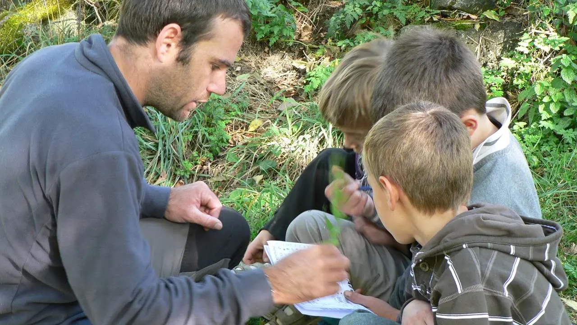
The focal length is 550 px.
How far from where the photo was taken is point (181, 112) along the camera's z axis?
91.9 inches

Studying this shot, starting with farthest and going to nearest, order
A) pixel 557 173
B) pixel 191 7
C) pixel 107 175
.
pixel 557 173 → pixel 191 7 → pixel 107 175

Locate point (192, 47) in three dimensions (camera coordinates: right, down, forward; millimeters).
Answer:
(-369, -444, 2105)

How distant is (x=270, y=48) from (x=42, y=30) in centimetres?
230

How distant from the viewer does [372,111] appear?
241cm

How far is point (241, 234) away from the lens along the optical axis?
2814 millimetres

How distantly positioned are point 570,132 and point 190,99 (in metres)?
3.20

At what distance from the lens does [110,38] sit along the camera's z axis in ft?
17.3

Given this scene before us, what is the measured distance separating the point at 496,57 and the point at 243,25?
3.30m

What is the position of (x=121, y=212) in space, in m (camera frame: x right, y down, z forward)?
(-0.51, 0.15, 1.66)

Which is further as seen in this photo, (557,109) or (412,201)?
(557,109)

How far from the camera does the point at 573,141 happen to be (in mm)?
4188

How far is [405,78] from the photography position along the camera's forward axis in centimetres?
231

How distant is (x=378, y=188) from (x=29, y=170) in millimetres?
1182

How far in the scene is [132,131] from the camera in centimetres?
186

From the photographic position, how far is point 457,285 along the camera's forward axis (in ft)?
5.57

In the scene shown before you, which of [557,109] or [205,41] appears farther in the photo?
[557,109]

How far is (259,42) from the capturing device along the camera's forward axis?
577 cm

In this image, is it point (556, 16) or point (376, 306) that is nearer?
point (376, 306)

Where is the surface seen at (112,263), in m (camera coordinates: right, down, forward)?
(-0.53, 0.30, 1.63)

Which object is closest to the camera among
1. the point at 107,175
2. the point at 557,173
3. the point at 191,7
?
the point at 107,175

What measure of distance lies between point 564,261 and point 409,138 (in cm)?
195

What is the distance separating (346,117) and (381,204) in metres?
0.83
